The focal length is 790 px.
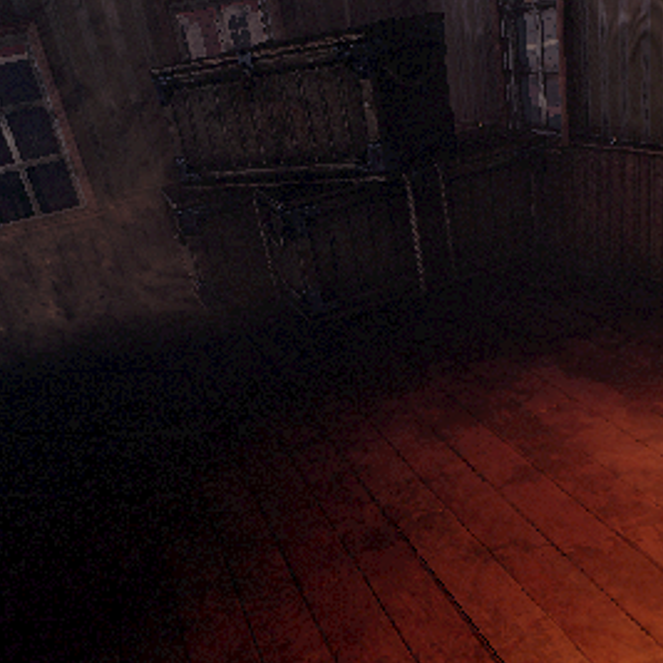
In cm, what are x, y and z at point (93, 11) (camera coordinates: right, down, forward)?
(-191, -250, 732)

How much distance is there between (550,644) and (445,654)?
1.18 ft

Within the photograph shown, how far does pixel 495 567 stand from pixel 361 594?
54cm

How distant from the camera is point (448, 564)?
3.02 meters

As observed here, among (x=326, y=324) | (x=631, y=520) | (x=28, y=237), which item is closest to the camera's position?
(x=631, y=520)

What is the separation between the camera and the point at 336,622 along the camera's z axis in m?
2.85

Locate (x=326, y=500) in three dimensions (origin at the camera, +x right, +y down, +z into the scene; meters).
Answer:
(-0.02, 0.81, 3.69)

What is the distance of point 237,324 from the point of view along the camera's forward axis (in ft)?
21.2

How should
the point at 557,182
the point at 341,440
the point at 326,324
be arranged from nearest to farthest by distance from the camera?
the point at 341,440, the point at 326,324, the point at 557,182

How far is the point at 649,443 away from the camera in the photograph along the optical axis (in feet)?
11.8

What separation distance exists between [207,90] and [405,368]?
2.79m

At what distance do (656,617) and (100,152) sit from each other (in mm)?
6415

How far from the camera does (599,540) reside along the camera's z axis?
2993 millimetres

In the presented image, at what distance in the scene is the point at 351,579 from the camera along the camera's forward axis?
10.1 feet

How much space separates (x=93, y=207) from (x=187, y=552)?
480 cm

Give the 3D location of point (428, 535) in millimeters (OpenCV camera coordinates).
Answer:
(414, 868, 3244)

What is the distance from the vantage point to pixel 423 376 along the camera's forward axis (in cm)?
482

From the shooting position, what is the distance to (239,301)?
6.95 metres

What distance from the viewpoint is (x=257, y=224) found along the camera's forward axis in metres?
6.86

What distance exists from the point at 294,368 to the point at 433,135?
2.05m

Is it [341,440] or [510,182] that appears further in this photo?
[510,182]

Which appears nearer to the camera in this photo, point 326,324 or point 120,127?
point 326,324

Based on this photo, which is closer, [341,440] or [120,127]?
[341,440]
